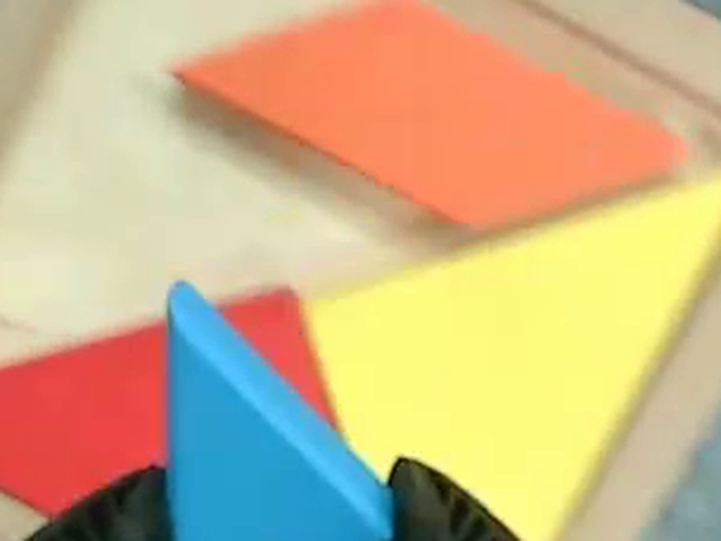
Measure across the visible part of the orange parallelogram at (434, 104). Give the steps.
Actual size ≈ 2.5 cm
Edge pixels: (392, 188), (472, 32)
Size in pixels = √((472 - 392)² + (188 - 32)²) = 175 px
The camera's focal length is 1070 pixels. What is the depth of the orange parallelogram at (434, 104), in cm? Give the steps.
Distance from the camera = focal length × actual size / size in pixels = 1070 × 2.5 / 175 = 15.3 cm
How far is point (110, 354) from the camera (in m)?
0.161
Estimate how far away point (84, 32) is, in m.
0.163
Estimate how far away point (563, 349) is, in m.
0.157
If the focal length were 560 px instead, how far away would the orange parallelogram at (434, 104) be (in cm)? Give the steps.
Distance from the camera = focal length × actual size / size in pixels = 560 × 2.5 / 175 = 8.0 cm
